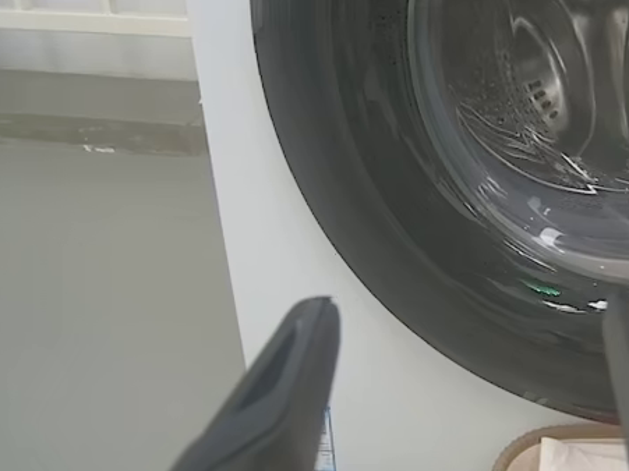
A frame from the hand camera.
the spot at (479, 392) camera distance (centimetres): 60.2
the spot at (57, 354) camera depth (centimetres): 100.4
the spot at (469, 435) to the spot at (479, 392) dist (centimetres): 5.8
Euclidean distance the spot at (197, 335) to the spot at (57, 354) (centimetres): 17.9
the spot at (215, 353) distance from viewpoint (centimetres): 97.0
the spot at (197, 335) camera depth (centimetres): 101.1
